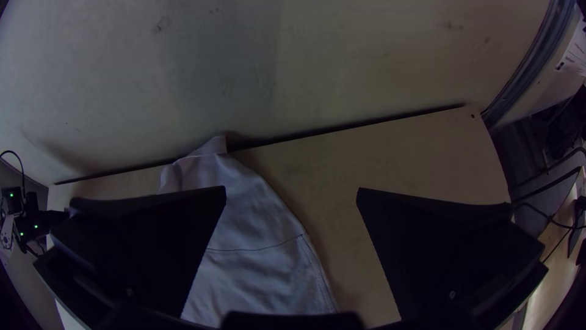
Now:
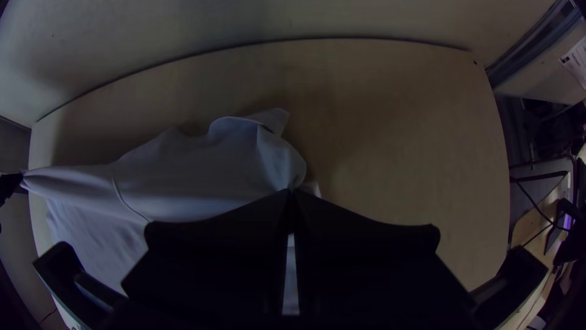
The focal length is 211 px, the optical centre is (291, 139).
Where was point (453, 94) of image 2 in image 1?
[451, 161]
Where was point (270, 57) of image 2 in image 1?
[275, 158]
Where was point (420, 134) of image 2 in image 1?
hidden
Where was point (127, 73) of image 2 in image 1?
[141, 163]
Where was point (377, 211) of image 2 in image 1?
[382, 286]
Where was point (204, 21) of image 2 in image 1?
[208, 126]
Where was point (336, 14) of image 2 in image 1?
[332, 109]
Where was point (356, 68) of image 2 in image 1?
[355, 160]
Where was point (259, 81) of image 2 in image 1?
[267, 184]
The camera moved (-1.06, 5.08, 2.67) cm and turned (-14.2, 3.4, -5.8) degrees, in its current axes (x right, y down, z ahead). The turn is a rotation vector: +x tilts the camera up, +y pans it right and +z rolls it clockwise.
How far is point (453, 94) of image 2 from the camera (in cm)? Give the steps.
In image 1: (451, 161)
Lens distortion: too large to triangulate
Estimated depth ~ 20.6 cm
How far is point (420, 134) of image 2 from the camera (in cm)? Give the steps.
In image 1: hidden, so can't triangulate
Estimated depth ~ 19.8 cm
